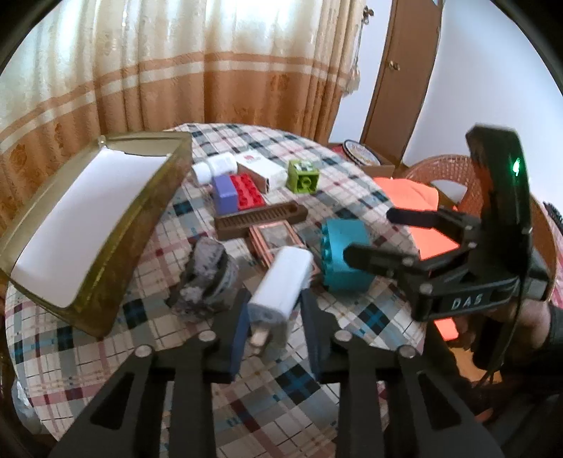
Of point (318, 280) and point (357, 211), the camera is closer to point (318, 280).
The camera's distance to point (160, 224) comes out to 213 mm.
Of point (175, 104) and point (134, 208), the camera is farther from point (175, 104).
Seen from the camera, point (115, 302) lies at a depth of 137 mm.
Point (395, 322) has a depth from the camera of 156 mm.
